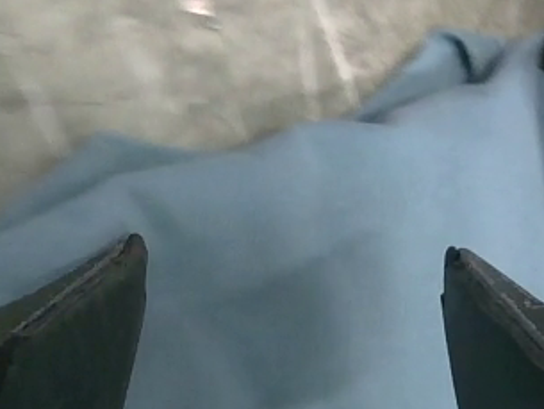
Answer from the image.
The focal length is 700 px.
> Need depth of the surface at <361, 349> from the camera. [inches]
7.3 inches
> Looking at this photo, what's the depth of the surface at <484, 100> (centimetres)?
22.2 centimetres
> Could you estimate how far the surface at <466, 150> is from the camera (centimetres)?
21.3 centimetres
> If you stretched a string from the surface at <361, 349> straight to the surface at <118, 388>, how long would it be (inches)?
2.9 inches
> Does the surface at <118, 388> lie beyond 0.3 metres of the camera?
no
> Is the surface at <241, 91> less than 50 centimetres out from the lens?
yes
